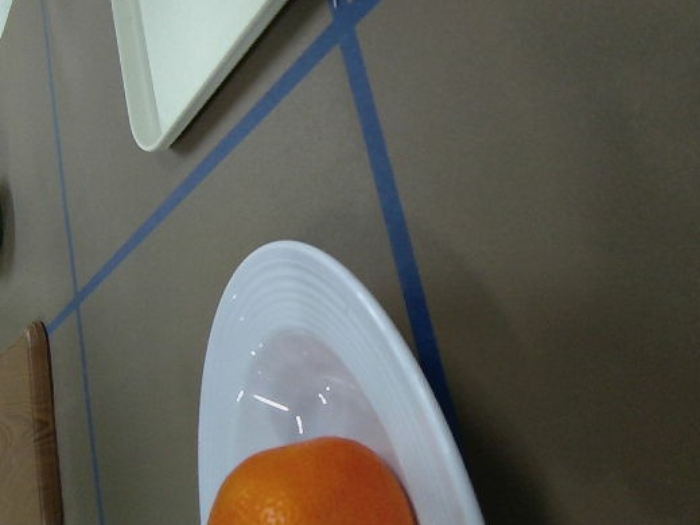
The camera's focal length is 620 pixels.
Prompt: What's the z-distance of the surface at <532, 53> from the camera? I need it in m. Digits only.
Response: 0.182

Prompt: How far does the camera sit from the surface at <448, 62>? I need it in m. Digits only.
Response: 0.207

Prompt: Need depth of the surface at <7, 325> from the camera. I need it in m. Digits only.
Response: 0.786

Prompt: I'm trying to figure out how much farther back the surface at <245, 319> is than the surface at <430, 136>. Any idea? I need it in m. Digits only.
Response: 0.036

Prompt: Give me the range from the camera to the surface at <509, 90>. I need it in m. Digits only.
Response: 0.189

Prompt: Is the surface at <374, 217> less than 0.3 m from the camera? Reply YES or NO.
Response: YES

